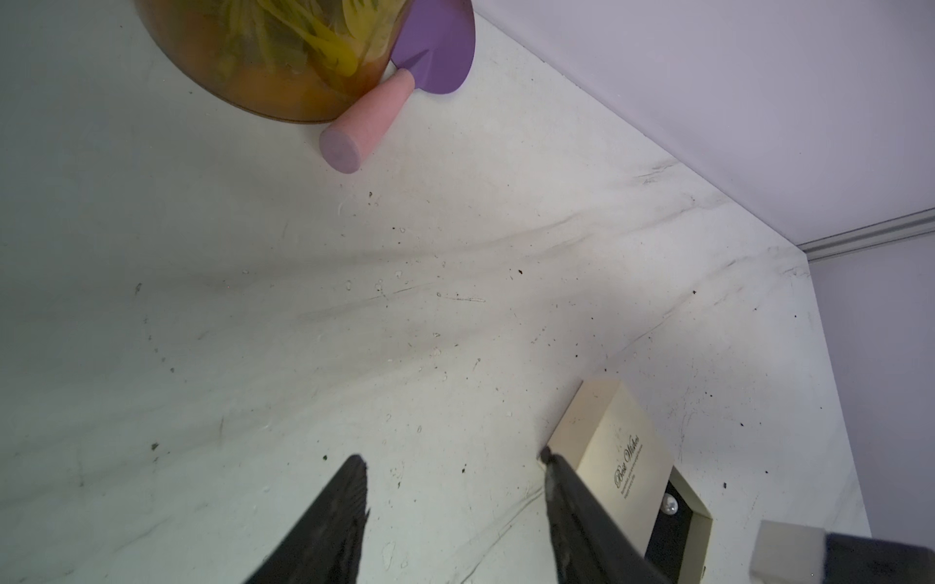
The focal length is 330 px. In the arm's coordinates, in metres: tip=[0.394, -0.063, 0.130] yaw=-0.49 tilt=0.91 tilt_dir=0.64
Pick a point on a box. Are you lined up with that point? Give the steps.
Box: pixel (605, 439)
Going straight down, the gripper lands at: (367, 442)
Offset right in the image ≈ 0.154 m
Offset up in the image ≈ -0.003 m
Image right, in the arm's axes = (cos(yaw), sin(yaw)) = (cos(-0.49), sin(-0.49)) = (0.882, -0.471)
Image up, in the arm's axes = (-sin(yaw), cos(yaw)) = (0.471, 0.882)
Move = offset right · image right + offset up · image up = 0.154 · (0.882, -0.471) + (-0.003) · (0.471, 0.882) = (0.134, -0.075) m
Target = tip + move = (0.394, -0.063) + (0.134, -0.075) = (0.528, -0.138) m
Length of the move = √(0.134² + (-0.075)²) = 0.154 m
Lined up (within 0.02 m)? 0.154 ≥ 0.02, so no
